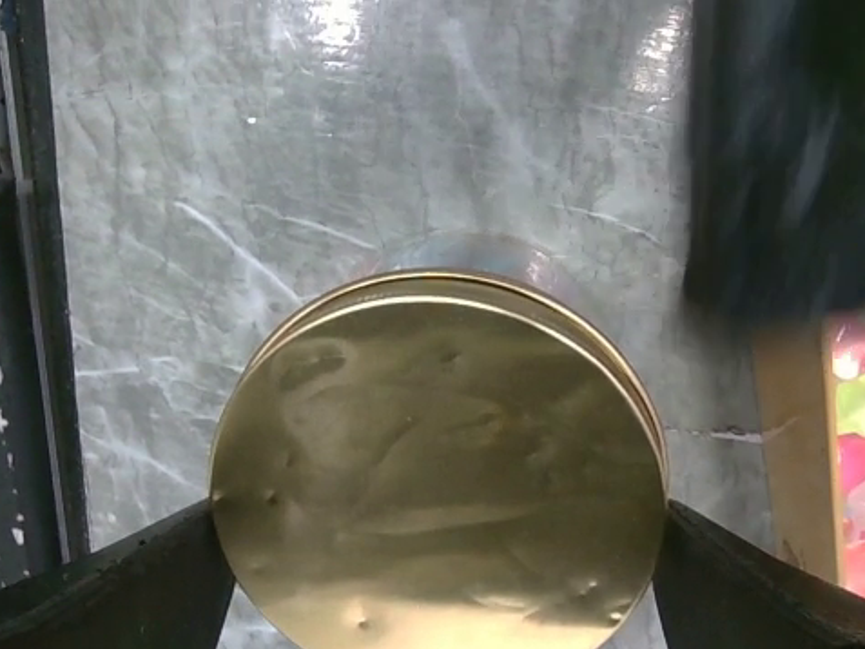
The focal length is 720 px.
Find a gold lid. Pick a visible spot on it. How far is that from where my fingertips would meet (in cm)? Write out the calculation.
Where the fingertips would meet: pixel (440, 516), depth: about 14.9 cm
Gold lid: pixel (437, 472), depth: about 12.2 cm
Ahead = object depth - fingertip depth = 12.2 - 14.9 = -2.7 cm
Right of the fingertips: about 0.0 cm
Down from the fingertips: about -1.1 cm
Total distance = sqrt(ahead^2 + right^2 + down^2) = sqrt((-2.7)^2 + 0.0^2 + (-1.1)^2) = 2.9 cm
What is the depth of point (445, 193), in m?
0.171
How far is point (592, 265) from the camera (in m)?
0.175
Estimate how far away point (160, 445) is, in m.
0.202
